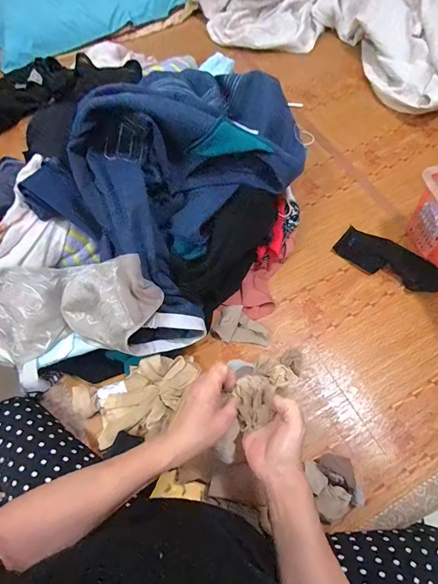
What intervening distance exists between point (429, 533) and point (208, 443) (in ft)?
1.427

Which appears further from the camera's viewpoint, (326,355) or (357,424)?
(326,355)

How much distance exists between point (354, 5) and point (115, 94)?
0.991 metres

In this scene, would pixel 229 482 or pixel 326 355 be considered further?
pixel 326 355

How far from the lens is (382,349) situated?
672 millimetres

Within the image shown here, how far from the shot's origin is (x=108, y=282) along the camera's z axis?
0.582 metres

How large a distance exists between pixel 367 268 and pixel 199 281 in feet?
1.278

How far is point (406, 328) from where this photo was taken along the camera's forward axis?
2.261 feet

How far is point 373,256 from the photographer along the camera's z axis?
0.757 meters

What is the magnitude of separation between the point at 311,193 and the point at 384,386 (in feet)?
1.635

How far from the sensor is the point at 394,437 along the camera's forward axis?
0.592 m

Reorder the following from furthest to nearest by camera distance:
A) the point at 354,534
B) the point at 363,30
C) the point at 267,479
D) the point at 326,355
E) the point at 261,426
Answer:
the point at 363,30 > the point at 326,355 > the point at 354,534 > the point at 261,426 > the point at 267,479

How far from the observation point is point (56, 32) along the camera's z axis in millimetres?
1180

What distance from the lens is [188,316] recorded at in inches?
24.58

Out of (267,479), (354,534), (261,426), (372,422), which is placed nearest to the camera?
(267,479)

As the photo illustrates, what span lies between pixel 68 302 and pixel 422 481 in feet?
2.285

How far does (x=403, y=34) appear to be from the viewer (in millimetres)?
1018

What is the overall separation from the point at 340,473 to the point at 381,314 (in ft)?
1.113

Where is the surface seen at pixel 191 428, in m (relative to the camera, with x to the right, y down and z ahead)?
(-0.032, 0.162, 0.388)

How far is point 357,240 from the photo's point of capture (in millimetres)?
773

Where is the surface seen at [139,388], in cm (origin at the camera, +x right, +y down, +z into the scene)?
(-14.6, 18.2, 62.8)

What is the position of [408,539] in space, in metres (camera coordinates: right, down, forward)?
(0.302, 0.395, 0.486)

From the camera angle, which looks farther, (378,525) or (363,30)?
(363,30)
